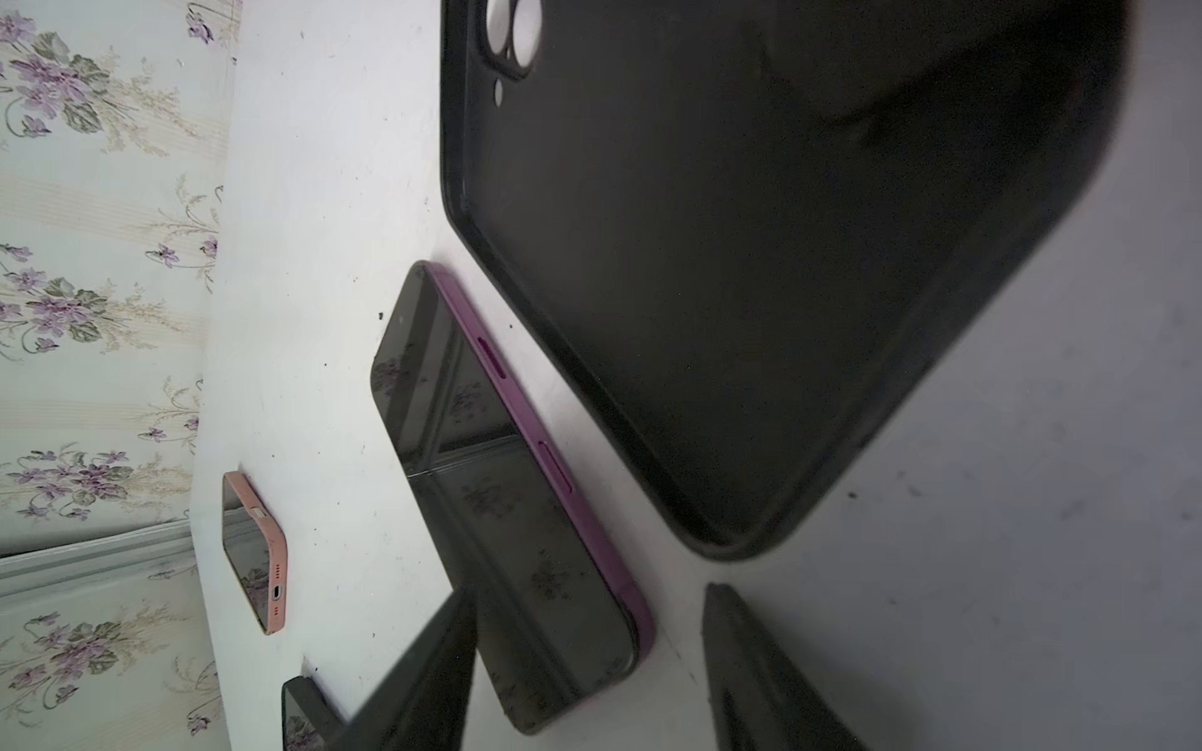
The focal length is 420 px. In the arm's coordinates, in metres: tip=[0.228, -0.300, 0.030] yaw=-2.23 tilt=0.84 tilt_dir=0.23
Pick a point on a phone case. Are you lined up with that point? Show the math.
Phone case: at (620, 582)
Going straight down, the gripper lands at: (645, 576)
Offset right in the image: about -0.006 m
Offset up in the image: about -0.002 m
Image right, in the arm's axes = (cos(yaw), sin(yaw)) = (cos(-2.23), sin(-2.23)) = (-0.612, -0.790)
Image up, in the arm's axes = (-sin(yaw), cos(yaw)) = (0.790, -0.612)
Move = offset right * image right + offset up * image up = -0.006 * (-0.612, -0.790) + (-0.002) * (0.790, -0.612) = (0.002, 0.006) m
New position = tip + move = (0.228, -0.300) + (0.002, 0.006) = (0.230, -0.294) m
Length of the move = sqrt(0.002^2 + 0.006^2) = 0.006 m
Lined up (within 0.02 m)? 0.006 < 0.02, so yes
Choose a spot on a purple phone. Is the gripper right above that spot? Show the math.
Purple phone: at (523, 546)
Going straight down, the gripper lands at: (645, 576)
Offset right in the image: about -0.041 m
Offset up in the image: about 0.000 m
Image right, in the arm's axes = (cos(yaw), sin(yaw)) = (cos(-2.23), sin(-2.23)) = (-0.612, -0.790)
Image up, in the arm's axes = (-sin(yaw), cos(yaw)) = (0.790, -0.612)
Move = offset right * image right + offset up * image up = -0.041 * (-0.612, -0.790) + 0.000 * (0.790, -0.612) = (0.025, 0.032) m
New position = tip + move = (0.228, -0.300) + (0.025, 0.032) = (0.253, -0.268) m
Length of the move = sqrt(0.025^2 + 0.032^2) = 0.041 m
Lined up (within 0.02 m)? 0.041 >= 0.02, so no
